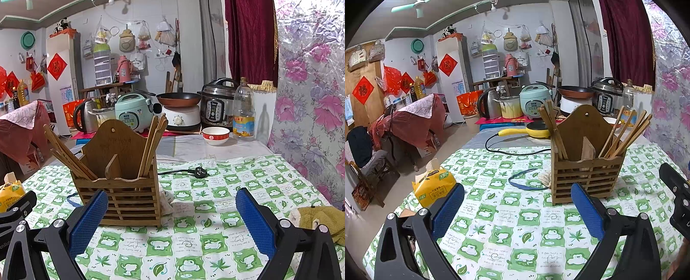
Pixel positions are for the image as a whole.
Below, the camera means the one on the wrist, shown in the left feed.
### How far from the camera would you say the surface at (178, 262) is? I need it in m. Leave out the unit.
0.187

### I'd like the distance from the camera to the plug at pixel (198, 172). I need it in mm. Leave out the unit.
422

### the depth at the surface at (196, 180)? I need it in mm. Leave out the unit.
409

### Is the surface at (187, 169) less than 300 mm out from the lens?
No

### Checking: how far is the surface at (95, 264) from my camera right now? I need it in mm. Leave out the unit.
173

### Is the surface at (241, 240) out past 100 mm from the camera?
Yes

